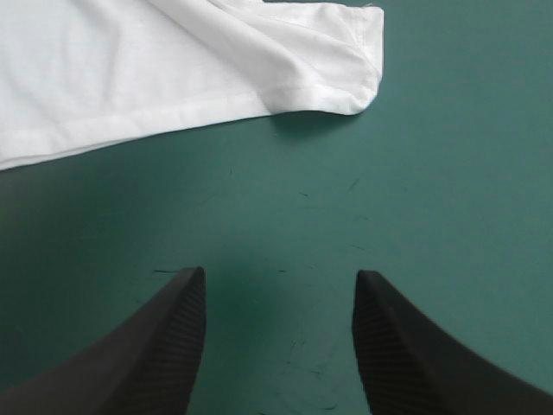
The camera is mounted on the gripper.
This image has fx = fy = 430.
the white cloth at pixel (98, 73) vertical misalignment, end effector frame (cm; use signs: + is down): -4.1
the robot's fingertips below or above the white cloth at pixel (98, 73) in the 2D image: below
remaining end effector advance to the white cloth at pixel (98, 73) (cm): 21.1
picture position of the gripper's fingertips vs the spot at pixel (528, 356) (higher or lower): higher
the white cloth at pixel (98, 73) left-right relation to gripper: left
